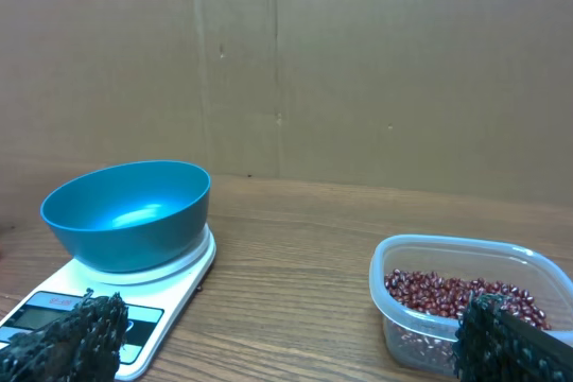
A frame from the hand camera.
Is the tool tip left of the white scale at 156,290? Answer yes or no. No
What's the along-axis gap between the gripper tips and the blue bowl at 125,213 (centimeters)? Roughly 30.8 cm ahead of the tips.
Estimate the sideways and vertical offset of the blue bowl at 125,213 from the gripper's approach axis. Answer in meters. The alignment correction needed for the blue bowl at 125,213 in the gripper's frame is 0.217 m left and 0.137 m down.
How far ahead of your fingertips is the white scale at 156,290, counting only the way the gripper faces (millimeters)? About 196 mm along the axis.
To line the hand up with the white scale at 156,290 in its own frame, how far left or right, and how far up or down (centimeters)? Move the gripper 14.0 cm left and 16.2 cm down.
